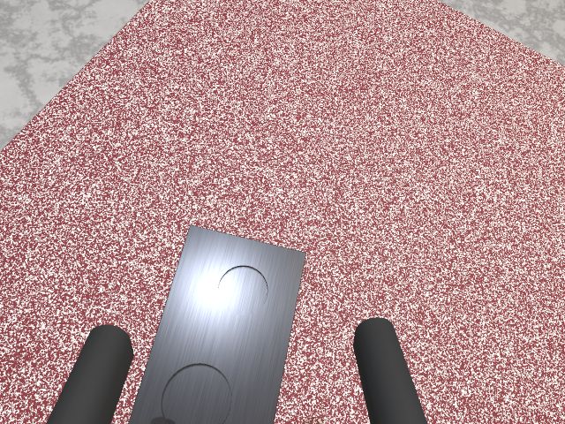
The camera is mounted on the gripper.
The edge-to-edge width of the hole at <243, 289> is 0.04 m.
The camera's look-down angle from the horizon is 68°.
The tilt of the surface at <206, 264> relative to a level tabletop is 0°.
